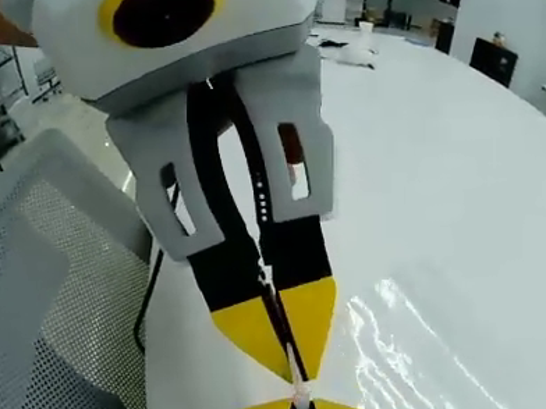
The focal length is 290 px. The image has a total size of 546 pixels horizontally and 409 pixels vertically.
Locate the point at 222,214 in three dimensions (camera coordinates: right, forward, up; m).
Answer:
(-0.019, 0.109, -0.004)

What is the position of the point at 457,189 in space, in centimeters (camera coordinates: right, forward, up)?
(24.5, 34.1, 2.9)

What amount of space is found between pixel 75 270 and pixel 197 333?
0.411ft

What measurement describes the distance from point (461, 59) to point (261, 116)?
9.935 feet

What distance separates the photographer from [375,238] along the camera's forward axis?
280mm

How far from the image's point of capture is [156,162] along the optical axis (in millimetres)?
99

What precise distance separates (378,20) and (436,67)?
189.83 inches

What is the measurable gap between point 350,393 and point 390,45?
138.0 cm

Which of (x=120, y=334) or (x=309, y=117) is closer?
(x=309, y=117)

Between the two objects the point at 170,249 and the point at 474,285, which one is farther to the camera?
the point at 474,285

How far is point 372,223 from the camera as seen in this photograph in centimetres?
29.6

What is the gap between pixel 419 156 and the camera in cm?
39.8

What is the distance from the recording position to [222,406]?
0.17 meters

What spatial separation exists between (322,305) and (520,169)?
1.740 ft

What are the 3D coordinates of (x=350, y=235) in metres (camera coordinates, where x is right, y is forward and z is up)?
(0.076, 0.283, -0.030)

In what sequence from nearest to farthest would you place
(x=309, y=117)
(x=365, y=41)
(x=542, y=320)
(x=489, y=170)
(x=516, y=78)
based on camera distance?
1. (x=309, y=117)
2. (x=542, y=320)
3. (x=489, y=170)
4. (x=365, y=41)
5. (x=516, y=78)

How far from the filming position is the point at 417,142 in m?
0.43

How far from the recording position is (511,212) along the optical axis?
1.019 feet

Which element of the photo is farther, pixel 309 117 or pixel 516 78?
pixel 516 78

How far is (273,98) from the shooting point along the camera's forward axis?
0.09 meters

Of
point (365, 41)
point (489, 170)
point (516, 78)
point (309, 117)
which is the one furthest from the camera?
point (516, 78)

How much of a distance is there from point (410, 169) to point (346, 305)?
0.23 m

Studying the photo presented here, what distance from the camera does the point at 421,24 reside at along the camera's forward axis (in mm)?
4012
